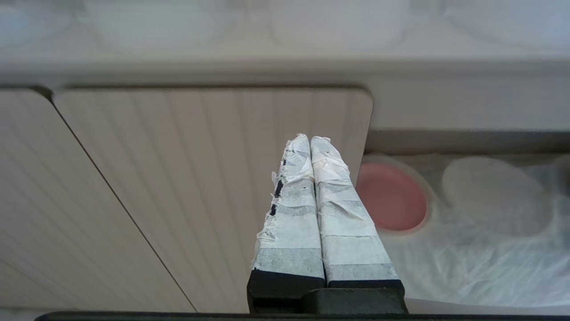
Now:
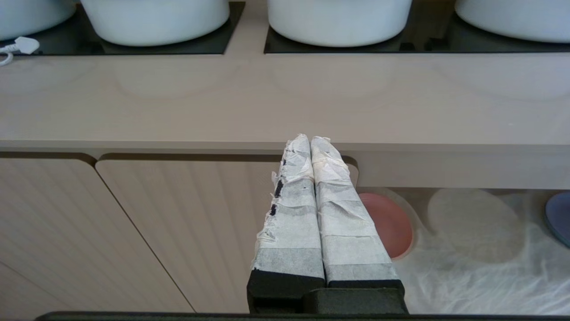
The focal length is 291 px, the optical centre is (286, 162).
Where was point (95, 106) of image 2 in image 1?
[56, 34]
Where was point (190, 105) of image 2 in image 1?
[170, 31]
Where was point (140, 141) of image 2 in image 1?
[104, 63]
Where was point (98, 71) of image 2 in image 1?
[66, 6]
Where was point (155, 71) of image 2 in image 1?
[133, 5]
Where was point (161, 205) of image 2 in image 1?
[138, 156]
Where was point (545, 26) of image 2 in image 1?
out of view
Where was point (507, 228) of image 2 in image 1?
[532, 200]
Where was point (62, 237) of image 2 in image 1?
[27, 203]
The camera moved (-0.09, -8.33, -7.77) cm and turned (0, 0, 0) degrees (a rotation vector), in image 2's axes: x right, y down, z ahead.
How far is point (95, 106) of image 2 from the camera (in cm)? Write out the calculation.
Match in image 1: (56, 34)
Lens distortion: small
With the camera's turn undone = (56, 34) rotated by (0, 0, 0) degrees = (56, 34)
Shift in y = 34 - 106 = -72 px
Pixels from centre = 34 - 162 = -128 px
Depth = (focal length * move down - pixels from centre * move ahead) / shift = (291 * (-8.33) - (-128) * (-7.77)) / (-72) = (-2424.03 - 994.56) / (-72) = -3418.59 / (-72) = 47.5 cm
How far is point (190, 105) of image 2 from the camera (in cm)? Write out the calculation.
Match in image 1: (170, 31)
Lens distortion: small
With the camera's turn undone = (170, 31) rotated by (0, 0, 0) degrees = (170, 31)
Shift in y = 31 - 105 = -74 px
Pixels from centre = 31 - 162 = -131 px
Depth = (focal length * move down - pixels from centre * move ahead) / shift = (291 * (-8.33) - (-131) * (-7.77)) / (-74) = (-2424.03 - 1017.87) / (-74) = -3441.9 / (-74) = 46.5 cm
